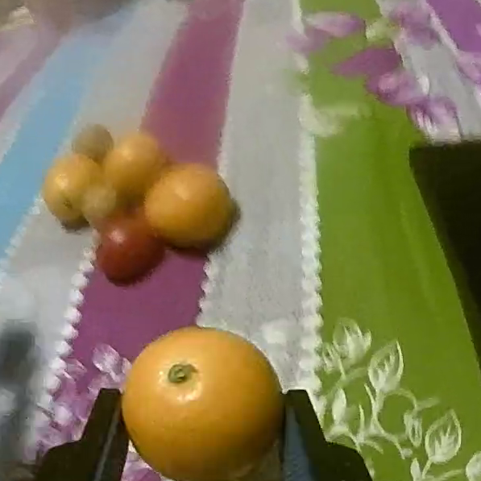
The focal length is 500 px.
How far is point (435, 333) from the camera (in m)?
0.163
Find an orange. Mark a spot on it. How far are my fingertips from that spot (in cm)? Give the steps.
Where the fingertips would meet: pixel (198, 424), depth ≈ 12.9 cm
Orange: pixel (201, 392), depth ≈ 10.4 cm
Forward = object depth − fingertip depth = 10.4 − 12.9 = -2.5 cm
Right of the fingertips ≈ 0.0 cm
Down from the fingertips ≈ -1.4 cm
Distance = √(forward² + right² + down²) = √((-2.5)² + 0.0² + (-1.4)²) = 2.9 cm
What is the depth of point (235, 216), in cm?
23.1
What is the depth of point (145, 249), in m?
0.220
